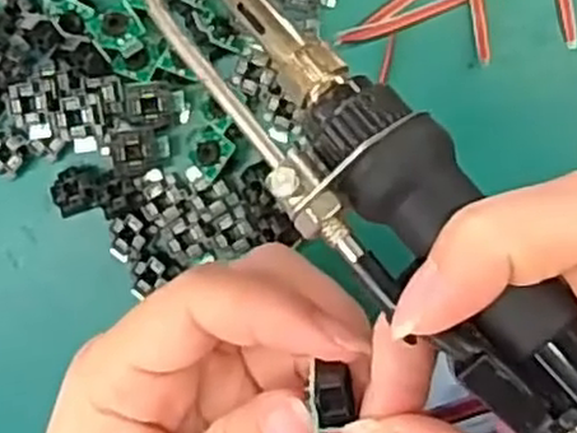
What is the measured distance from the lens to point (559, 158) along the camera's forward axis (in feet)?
0.91

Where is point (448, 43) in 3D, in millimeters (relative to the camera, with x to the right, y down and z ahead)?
(52, -56, 277)

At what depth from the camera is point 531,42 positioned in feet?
0.90

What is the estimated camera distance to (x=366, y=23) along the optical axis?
0.905 ft

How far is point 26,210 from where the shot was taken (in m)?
0.30

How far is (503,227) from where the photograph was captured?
0.14 m

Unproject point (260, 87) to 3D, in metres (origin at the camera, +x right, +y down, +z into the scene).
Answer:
(-0.009, -0.042, 0.281)

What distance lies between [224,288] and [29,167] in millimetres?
135

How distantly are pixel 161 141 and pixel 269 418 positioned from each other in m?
0.12

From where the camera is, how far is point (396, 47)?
27.9cm

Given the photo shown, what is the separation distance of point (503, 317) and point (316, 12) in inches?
6.02

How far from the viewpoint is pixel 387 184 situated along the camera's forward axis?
0.16 meters

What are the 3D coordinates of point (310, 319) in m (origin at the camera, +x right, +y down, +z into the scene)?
(0.005, 0.021, 0.179)

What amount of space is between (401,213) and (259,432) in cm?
6.3

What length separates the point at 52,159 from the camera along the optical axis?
297mm

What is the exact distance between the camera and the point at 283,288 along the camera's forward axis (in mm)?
185
